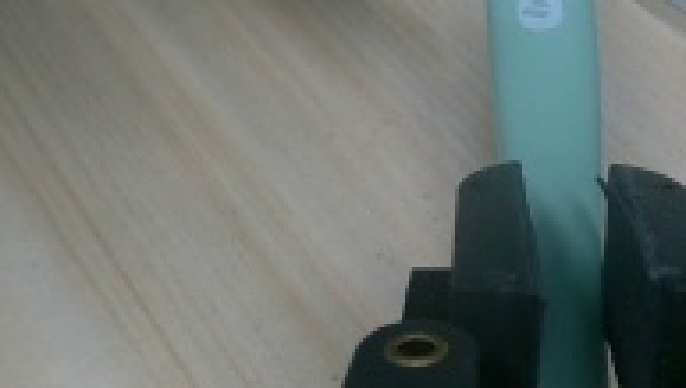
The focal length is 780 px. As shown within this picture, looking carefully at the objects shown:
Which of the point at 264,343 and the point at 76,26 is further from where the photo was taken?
the point at 76,26

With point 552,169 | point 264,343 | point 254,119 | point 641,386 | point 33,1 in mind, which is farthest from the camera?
point 33,1

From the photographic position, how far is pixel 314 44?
158 millimetres

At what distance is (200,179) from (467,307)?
84 mm

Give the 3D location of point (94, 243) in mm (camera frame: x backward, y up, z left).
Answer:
(-143, -8, 41)

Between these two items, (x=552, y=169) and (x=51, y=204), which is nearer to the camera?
(x=552, y=169)

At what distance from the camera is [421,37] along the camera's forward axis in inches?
6.11

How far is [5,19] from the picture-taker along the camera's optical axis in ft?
0.566

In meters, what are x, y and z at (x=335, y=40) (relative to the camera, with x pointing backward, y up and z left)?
(-0.158, 0.031, 0.001)

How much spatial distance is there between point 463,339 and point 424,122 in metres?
0.080

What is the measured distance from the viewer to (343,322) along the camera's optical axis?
0.128 metres

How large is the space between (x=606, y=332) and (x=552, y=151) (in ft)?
0.081

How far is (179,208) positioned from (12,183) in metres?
0.031

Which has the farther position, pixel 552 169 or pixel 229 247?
pixel 229 247

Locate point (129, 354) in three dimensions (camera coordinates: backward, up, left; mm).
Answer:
(-132, -25, 33)

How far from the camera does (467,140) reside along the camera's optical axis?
142mm

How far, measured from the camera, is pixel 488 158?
5.49 inches

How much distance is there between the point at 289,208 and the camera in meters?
0.140

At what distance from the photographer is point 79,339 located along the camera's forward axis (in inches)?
5.30

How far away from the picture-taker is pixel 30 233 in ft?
0.479

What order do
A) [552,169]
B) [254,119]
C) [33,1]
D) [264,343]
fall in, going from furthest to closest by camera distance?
[33,1] > [254,119] > [264,343] > [552,169]

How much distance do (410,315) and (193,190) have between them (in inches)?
2.80

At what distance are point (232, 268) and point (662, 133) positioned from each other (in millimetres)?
81
